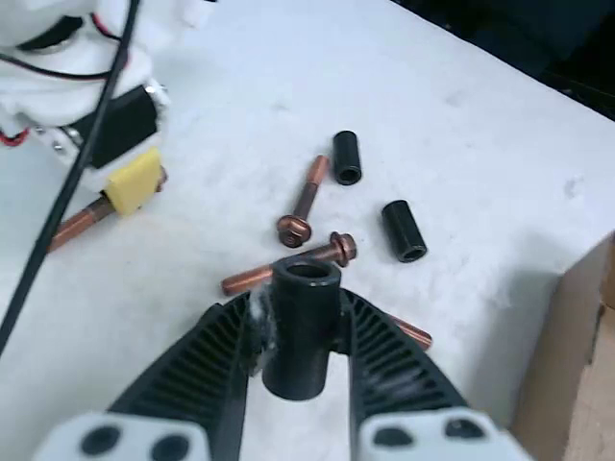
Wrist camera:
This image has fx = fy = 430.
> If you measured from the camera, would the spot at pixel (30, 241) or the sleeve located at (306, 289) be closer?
sleeve located at (306, 289)
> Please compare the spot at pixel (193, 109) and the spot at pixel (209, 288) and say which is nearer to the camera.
spot at pixel (209, 288)
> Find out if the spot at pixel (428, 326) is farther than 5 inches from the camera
yes
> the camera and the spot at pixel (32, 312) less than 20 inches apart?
yes
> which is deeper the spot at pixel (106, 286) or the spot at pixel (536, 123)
spot at pixel (536, 123)
